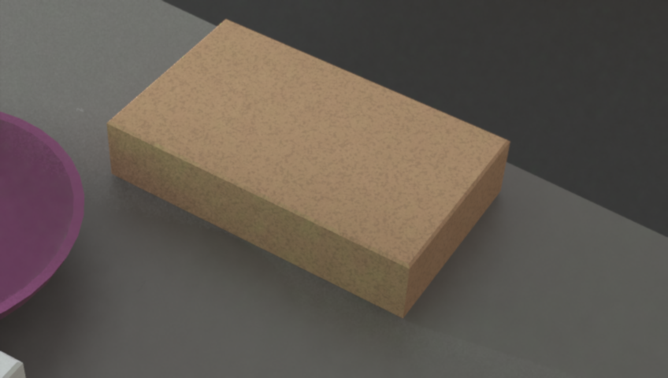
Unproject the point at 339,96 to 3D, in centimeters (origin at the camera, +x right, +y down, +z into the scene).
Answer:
(0.2, -2.9, 41.4)

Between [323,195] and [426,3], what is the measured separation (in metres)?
1.70

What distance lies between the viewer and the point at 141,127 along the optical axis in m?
0.40

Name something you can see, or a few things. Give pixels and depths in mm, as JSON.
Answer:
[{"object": "box", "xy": [310, 163], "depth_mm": 392}]

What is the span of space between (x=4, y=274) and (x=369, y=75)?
156.1 centimetres

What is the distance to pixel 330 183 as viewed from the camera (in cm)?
38.6

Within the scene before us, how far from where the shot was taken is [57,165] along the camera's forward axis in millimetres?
389

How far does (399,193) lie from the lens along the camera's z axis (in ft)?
1.26

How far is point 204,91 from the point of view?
0.41 meters

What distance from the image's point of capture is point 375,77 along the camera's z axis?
1921 millimetres

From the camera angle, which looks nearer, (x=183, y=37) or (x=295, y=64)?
(x=295, y=64)

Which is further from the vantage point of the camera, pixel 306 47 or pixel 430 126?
pixel 306 47

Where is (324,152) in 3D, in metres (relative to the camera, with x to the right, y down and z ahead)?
(-0.003, -0.011, 0.395)

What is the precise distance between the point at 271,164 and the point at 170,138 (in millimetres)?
32

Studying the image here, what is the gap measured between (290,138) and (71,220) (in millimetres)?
71

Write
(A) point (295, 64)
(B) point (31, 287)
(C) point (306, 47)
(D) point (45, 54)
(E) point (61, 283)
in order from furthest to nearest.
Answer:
(C) point (306, 47), (D) point (45, 54), (A) point (295, 64), (E) point (61, 283), (B) point (31, 287)

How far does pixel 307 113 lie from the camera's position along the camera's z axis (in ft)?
1.34

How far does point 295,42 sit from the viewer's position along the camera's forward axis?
6.464ft
